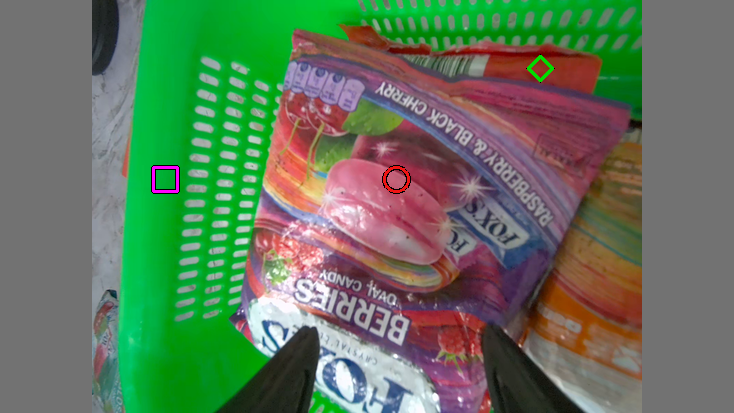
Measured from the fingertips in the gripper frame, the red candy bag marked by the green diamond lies 5.2 centimetres to the right, 9.2 centimetres up and 3.7 centimetres forward.
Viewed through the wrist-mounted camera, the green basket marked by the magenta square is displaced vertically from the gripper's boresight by 5.1 centimetres up.
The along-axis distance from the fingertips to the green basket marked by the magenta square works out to 3.5 centimetres.
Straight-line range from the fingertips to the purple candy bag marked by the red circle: 6.1 centimetres.
